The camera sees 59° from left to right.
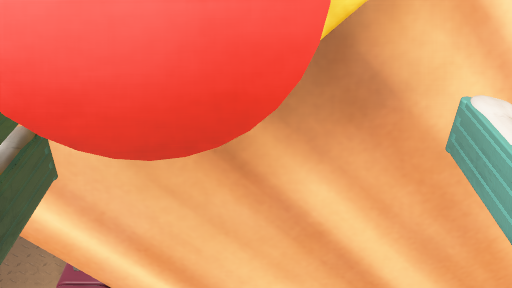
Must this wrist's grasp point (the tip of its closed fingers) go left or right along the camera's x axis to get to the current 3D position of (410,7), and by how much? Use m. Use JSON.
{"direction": "right", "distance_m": 0.049}

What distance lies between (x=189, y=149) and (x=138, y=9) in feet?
0.086

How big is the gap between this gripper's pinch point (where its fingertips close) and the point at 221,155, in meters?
0.036

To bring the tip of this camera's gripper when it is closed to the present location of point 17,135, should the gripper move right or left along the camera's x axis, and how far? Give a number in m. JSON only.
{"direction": "left", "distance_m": 0.065}

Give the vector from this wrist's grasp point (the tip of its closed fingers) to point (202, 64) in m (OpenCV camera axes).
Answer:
(-0.005, -0.004, -0.069)

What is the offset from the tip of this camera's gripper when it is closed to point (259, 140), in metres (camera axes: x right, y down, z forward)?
(0.003, 0.006, 0.029)

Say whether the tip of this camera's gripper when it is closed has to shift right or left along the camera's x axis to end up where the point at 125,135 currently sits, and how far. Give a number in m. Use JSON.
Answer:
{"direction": "left", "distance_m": 0.019}

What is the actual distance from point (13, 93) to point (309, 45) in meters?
0.045

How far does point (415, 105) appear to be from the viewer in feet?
0.505

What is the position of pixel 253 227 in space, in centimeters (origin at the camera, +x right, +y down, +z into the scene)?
(-0.1, 3.5, 18.6)

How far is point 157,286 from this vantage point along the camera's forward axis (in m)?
0.206

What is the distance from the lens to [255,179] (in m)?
0.172

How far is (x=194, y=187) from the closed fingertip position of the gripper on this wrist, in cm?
5.2

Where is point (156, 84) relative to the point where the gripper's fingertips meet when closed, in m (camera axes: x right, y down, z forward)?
(-0.012, -0.001, -0.068)

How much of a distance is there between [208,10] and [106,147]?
0.031 meters

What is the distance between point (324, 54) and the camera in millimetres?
143

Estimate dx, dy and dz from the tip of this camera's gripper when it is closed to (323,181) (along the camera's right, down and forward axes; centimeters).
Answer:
(2.8, 2.2, 4.0)

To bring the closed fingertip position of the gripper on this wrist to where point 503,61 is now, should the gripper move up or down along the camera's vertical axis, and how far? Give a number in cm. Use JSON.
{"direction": "up", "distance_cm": 1.9}

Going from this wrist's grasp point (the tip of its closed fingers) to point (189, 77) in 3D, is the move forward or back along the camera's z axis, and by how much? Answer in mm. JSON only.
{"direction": "back", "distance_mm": 68}

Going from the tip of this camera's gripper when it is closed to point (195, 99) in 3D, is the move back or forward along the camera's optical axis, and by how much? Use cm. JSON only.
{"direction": "back", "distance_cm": 6.6}
